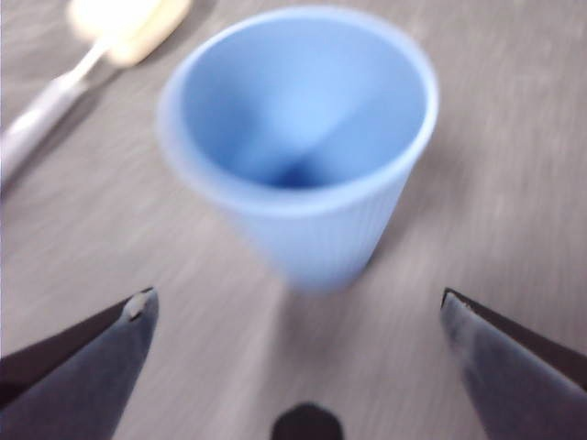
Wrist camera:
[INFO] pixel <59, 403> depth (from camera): 84 mm
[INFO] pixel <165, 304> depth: 208 mm
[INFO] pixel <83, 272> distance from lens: 221 mm
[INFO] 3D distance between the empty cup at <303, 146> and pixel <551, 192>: 137 mm
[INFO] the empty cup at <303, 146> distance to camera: 180 mm
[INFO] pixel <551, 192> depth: 218 mm
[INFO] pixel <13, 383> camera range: 73 mm
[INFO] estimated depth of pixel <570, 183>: 220 mm
